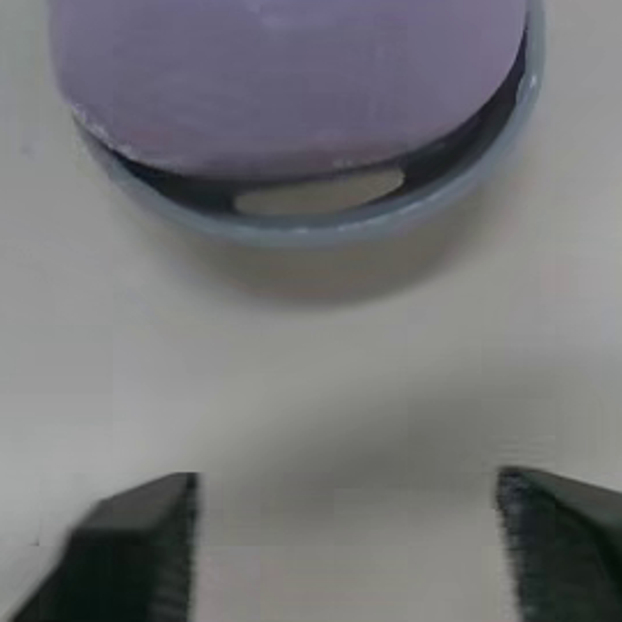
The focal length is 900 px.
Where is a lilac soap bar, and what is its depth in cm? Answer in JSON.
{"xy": [252, 31], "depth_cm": 9.2}
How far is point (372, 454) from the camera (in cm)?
11.0
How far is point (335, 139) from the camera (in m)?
0.102
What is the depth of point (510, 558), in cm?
9.8
